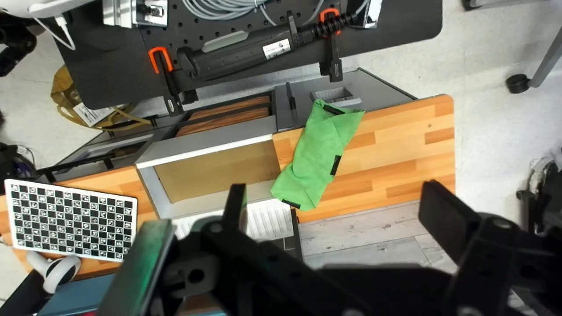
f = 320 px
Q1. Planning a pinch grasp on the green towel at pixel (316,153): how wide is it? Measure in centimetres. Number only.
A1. 10.6

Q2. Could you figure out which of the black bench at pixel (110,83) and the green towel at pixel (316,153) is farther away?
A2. green towel

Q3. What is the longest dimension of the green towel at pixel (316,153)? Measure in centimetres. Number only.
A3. 25.8

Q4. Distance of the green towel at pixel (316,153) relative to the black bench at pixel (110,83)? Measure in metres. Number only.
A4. 0.437

